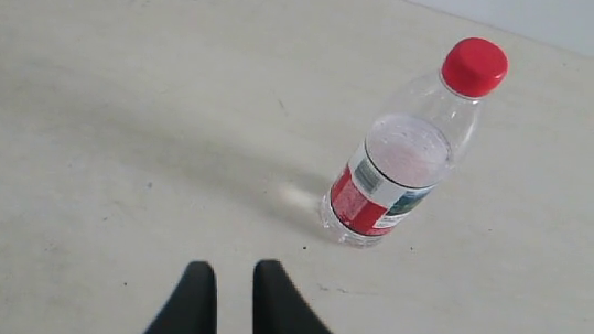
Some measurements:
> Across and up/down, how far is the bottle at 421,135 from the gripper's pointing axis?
It's 124 millimeters right and 43 millimeters down.
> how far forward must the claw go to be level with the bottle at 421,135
241 millimeters or so.
